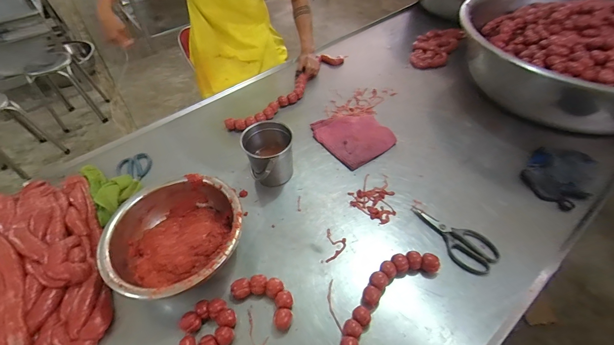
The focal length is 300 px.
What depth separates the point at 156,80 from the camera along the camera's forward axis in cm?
197.5

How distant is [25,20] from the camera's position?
1.85 meters

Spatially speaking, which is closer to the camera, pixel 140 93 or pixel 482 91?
pixel 482 91

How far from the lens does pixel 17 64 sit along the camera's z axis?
191.6 centimetres

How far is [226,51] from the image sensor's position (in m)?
1.08

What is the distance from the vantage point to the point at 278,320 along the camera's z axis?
1.862 feet

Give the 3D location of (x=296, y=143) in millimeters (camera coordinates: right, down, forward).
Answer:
(-31, -85, 882)

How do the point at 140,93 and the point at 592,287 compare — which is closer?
the point at 592,287

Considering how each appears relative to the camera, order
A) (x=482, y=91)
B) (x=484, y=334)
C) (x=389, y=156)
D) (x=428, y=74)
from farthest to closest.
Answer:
(x=428, y=74), (x=482, y=91), (x=389, y=156), (x=484, y=334)

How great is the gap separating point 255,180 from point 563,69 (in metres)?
0.85

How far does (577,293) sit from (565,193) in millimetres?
842

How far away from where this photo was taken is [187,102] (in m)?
2.05

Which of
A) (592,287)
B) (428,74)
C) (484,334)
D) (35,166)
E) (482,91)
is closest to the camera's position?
(484,334)

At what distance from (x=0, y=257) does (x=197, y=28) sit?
895 mm

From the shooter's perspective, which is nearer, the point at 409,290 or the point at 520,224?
the point at 409,290

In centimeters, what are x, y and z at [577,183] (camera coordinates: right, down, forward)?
(63.7, 2.5, 70.9)

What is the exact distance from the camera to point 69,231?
70.3 cm

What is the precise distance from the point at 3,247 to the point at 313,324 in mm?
690

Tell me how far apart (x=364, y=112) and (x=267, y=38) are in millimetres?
503

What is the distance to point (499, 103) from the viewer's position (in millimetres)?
925

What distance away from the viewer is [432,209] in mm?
722

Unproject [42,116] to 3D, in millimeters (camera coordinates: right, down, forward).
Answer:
(-1665, -356, 1895)

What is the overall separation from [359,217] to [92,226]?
65.5 centimetres
